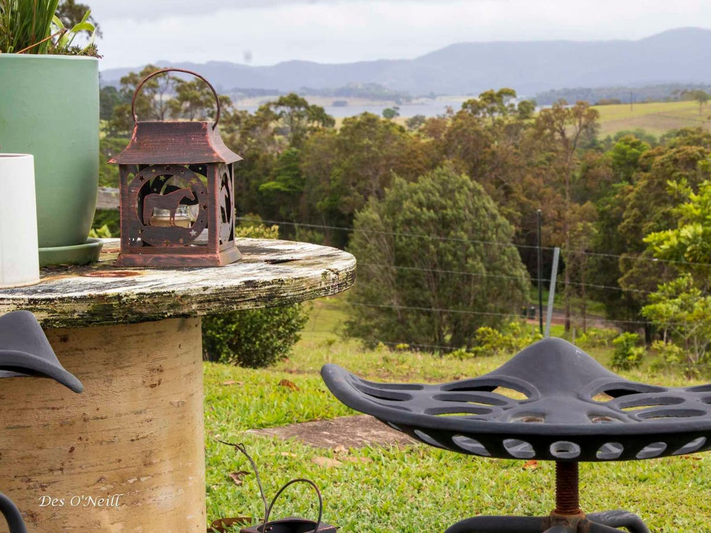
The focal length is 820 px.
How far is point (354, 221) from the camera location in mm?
24703

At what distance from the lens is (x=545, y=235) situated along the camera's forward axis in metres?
27.5

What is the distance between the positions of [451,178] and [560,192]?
22.6ft

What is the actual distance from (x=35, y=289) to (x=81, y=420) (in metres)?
0.37

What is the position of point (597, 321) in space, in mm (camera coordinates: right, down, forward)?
(7826, 1791, 26625)

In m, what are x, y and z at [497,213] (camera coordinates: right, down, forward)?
(4.12, -1.53, 23.78)

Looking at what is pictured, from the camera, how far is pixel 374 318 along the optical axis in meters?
22.7

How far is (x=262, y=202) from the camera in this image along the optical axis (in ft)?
103

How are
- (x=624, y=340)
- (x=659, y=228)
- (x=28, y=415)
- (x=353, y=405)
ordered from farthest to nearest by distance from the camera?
(x=659, y=228) → (x=624, y=340) → (x=28, y=415) → (x=353, y=405)

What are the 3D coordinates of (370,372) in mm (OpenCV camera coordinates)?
(122, 859, 6652)

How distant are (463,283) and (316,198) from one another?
990 centimetres

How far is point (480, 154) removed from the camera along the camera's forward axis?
95.9 feet

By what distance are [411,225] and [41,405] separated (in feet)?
71.3

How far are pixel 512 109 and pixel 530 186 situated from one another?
4558 millimetres

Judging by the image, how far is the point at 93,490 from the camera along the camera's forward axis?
1.94 m

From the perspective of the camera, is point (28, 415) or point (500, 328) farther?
point (500, 328)

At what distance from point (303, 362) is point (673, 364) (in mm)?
6488

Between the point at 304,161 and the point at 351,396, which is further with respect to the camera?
the point at 304,161

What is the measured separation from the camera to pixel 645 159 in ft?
84.3

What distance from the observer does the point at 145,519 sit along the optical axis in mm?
2014

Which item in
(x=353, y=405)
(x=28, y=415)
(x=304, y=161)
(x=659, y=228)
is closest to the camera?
(x=353, y=405)

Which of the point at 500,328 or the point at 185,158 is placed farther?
the point at 500,328

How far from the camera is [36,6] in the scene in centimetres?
210
